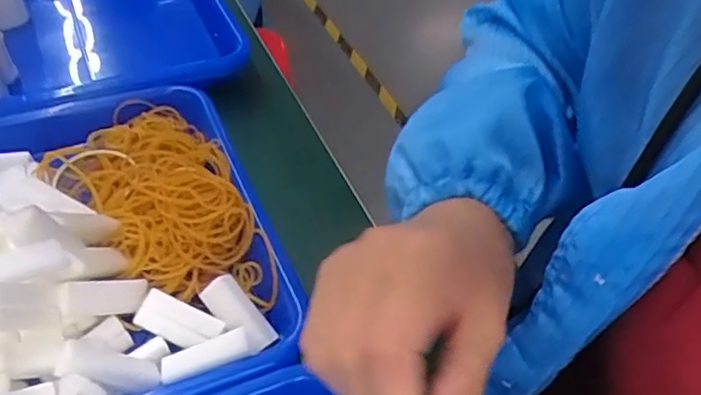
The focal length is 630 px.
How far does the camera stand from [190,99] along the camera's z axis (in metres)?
0.464

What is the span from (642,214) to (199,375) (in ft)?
0.697

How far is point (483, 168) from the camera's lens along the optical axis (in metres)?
0.299

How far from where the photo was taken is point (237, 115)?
55.9 cm

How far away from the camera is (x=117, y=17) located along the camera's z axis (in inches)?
23.49

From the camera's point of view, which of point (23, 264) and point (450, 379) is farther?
point (23, 264)

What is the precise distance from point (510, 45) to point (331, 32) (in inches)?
78.60

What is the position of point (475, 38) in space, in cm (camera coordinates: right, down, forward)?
(8.0, -10.2, 40.1)

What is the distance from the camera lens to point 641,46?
24.8cm

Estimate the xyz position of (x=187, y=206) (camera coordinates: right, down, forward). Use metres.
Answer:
(-0.097, 0.005, 0.375)

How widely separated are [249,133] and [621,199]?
416mm

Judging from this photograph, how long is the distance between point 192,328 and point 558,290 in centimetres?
18.5

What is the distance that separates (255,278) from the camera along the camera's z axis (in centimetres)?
36.4

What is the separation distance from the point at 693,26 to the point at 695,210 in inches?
2.66

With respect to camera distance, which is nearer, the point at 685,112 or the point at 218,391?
the point at 685,112

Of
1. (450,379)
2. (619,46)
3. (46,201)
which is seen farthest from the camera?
(46,201)

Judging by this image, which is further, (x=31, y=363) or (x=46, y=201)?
(x=46, y=201)

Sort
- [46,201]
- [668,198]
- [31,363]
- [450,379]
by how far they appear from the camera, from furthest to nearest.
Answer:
[46,201], [31,363], [450,379], [668,198]

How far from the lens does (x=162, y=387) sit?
0.301 meters

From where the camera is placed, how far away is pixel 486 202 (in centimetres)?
30.1

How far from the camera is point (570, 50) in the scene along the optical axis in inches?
13.89

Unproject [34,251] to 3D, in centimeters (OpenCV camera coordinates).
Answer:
(-15.1, 2.6, 30.0)
